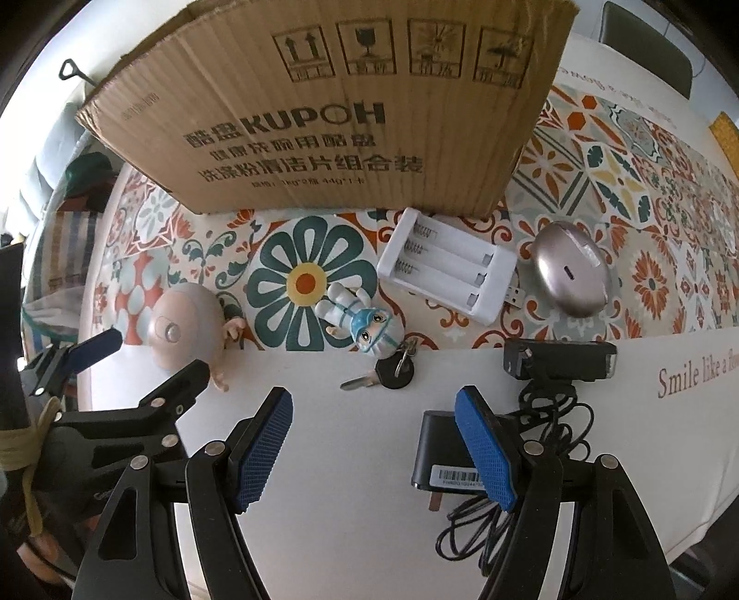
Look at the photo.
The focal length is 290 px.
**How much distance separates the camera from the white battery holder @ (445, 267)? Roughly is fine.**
162 mm

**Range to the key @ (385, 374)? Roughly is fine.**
160 mm

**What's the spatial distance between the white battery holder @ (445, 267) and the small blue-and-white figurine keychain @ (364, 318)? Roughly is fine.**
58 mm

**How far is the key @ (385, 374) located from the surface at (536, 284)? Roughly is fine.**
111 mm

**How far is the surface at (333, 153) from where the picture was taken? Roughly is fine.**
119 mm

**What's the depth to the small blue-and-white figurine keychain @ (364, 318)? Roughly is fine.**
144 mm

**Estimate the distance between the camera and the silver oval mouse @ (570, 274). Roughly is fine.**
132 mm

